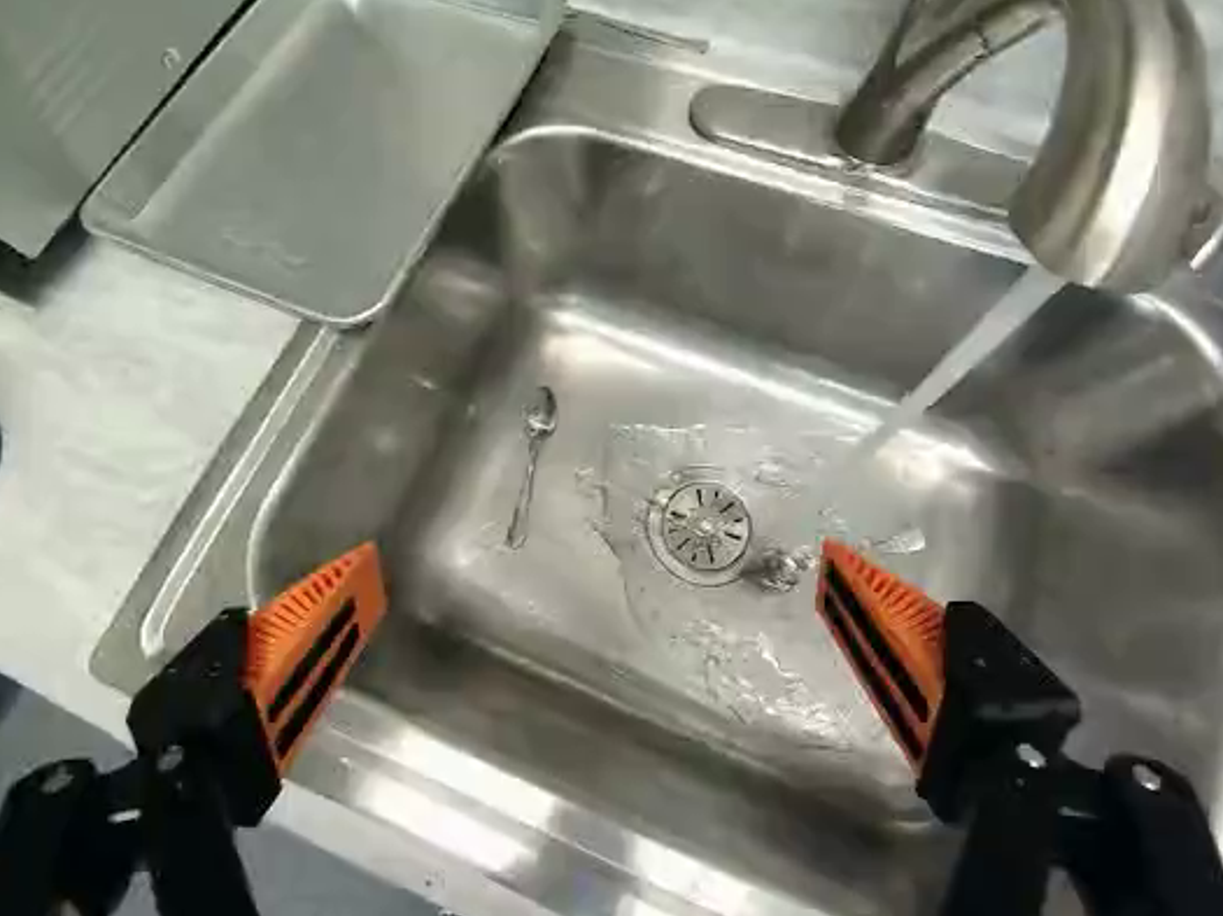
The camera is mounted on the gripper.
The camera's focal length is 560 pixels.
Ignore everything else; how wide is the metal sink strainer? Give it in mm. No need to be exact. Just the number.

97

